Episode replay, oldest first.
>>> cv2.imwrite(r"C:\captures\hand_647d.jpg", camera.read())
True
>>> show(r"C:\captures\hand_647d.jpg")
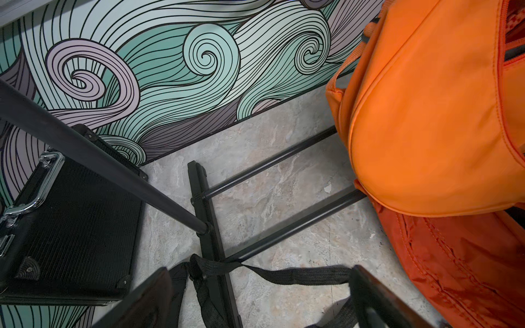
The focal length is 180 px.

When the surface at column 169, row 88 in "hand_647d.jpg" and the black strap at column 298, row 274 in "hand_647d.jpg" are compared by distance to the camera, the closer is the black strap at column 298, row 274 in "hand_647d.jpg".
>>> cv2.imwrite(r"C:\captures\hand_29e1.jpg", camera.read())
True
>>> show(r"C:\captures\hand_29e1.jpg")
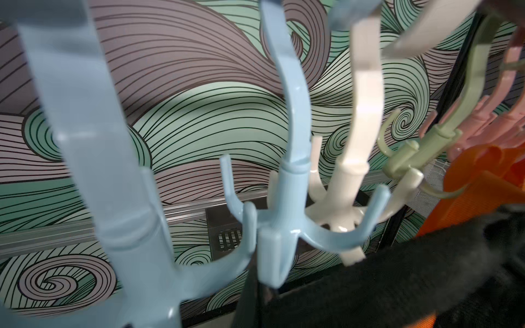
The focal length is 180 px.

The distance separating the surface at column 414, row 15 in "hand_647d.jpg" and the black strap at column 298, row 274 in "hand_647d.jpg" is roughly 35.2 cm.
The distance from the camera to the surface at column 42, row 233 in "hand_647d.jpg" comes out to 26.9 cm.
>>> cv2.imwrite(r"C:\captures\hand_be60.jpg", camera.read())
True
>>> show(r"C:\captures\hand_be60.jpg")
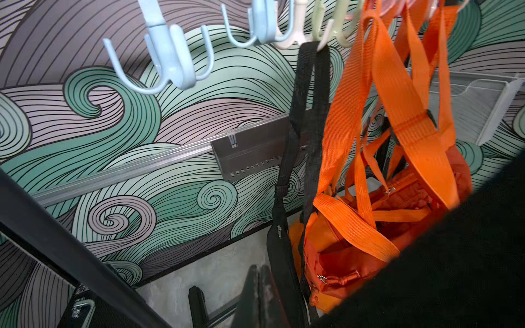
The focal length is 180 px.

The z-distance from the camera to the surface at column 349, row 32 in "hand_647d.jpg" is 53.4 cm.
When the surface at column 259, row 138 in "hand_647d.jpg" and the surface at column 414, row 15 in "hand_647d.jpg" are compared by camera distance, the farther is the surface at column 259, row 138 in "hand_647d.jpg".
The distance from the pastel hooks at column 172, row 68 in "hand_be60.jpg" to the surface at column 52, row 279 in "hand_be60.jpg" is 68.5 cm.
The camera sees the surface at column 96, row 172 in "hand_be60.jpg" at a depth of 46.3 cm.
